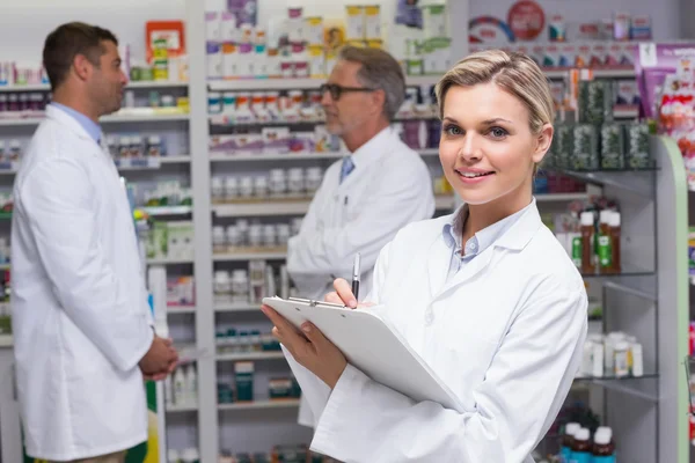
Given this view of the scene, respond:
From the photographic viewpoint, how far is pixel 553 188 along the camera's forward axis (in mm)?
6277

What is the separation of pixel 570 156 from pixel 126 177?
3745 millimetres

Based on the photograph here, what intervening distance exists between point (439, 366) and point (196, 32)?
4.50m

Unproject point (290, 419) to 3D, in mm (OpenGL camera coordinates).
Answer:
(-384, -1262, -6645)

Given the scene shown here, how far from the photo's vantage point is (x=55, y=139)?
126 inches

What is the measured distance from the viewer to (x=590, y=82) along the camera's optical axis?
11.8 feet

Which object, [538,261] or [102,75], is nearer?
[538,261]

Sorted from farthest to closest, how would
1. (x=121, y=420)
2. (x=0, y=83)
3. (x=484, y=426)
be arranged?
(x=0, y=83) > (x=121, y=420) > (x=484, y=426)

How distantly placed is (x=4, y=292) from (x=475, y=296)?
5.13 meters

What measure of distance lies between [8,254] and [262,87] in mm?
1903

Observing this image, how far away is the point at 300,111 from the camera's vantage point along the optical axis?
6.07 meters

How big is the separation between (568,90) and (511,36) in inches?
120

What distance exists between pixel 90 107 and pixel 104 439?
3.68ft

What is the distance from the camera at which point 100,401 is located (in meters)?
3.18

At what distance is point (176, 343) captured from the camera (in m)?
6.56

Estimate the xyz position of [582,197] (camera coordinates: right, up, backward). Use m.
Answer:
(1.49, 0.22, -6.30)

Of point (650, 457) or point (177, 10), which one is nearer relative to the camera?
point (650, 457)

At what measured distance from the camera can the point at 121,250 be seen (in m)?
3.27

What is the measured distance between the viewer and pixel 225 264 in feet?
21.6

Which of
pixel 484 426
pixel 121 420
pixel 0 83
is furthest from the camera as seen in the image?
pixel 0 83

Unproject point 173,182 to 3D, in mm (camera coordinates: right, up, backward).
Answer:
(-1085, 306, -6168)

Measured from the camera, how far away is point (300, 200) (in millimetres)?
6141
